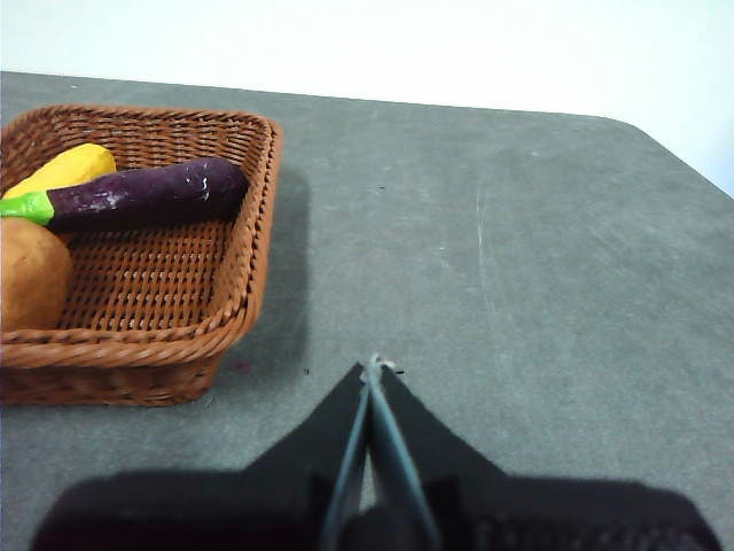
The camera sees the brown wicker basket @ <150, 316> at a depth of 301mm.
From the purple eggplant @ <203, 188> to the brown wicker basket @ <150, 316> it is 101mm.
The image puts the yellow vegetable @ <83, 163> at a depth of 362mm.
